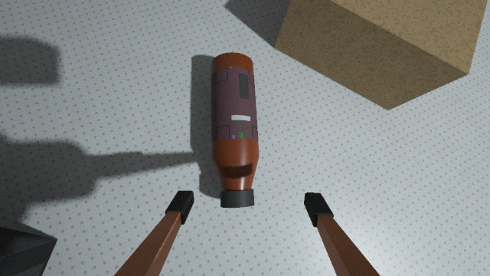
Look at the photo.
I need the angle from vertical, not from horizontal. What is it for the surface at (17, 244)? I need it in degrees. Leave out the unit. 0
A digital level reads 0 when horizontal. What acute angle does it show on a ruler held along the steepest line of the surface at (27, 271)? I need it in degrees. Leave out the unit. 90
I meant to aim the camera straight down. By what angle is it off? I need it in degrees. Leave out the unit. 14
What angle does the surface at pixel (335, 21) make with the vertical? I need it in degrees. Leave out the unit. 0
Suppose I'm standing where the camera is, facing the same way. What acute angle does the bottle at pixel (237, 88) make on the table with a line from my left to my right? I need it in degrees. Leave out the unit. 87
